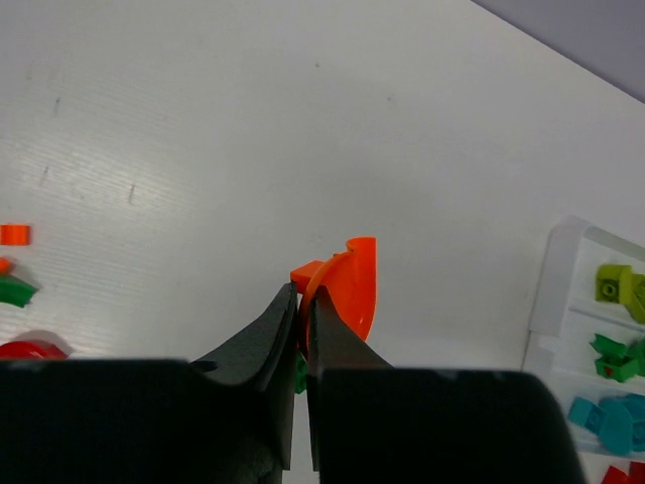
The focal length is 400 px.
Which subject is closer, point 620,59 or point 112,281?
point 112,281

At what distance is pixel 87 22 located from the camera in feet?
1.047

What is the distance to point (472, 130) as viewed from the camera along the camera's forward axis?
43.7 centimetres

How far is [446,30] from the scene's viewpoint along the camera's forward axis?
1.399 feet

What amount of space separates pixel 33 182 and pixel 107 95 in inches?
3.58

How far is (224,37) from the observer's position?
1.158 ft

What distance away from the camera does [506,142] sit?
0.452 metres

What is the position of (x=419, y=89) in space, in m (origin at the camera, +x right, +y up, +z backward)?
(0.104, 0.164, -0.416)

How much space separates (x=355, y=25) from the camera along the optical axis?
1.289 ft

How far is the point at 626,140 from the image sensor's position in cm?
51.4

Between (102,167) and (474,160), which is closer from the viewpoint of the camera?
(102,167)

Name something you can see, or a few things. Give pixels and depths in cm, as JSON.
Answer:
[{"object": "orange lego", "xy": [351, 287], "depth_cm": 15.5}]

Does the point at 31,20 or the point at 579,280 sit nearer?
the point at 31,20

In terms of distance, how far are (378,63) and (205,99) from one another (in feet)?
0.587

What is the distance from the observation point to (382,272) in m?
0.403

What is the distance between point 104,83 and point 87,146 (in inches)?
2.17

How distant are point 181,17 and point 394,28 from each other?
210 millimetres

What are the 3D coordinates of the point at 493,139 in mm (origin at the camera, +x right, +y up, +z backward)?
(196, 119, -446)
